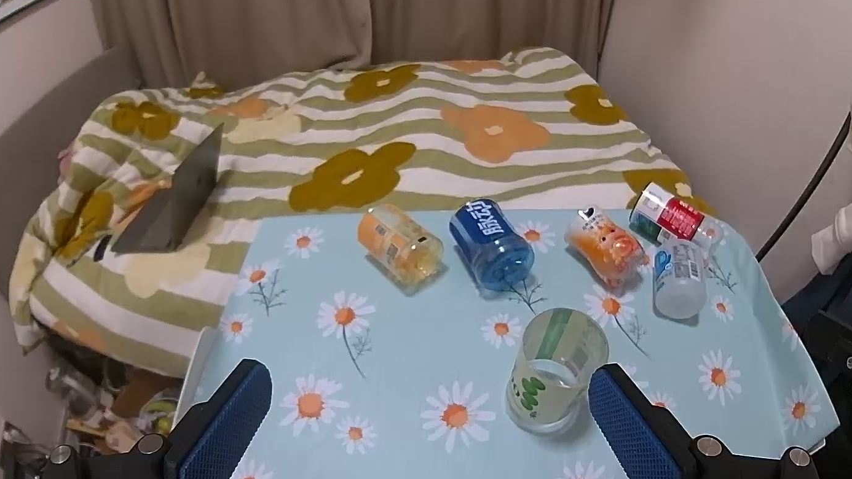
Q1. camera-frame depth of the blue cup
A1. ~0.37 meters

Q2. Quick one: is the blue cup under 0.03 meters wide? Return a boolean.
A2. false

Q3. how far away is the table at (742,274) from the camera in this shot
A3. ~0.39 meters

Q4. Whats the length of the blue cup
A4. ~0.11 meters

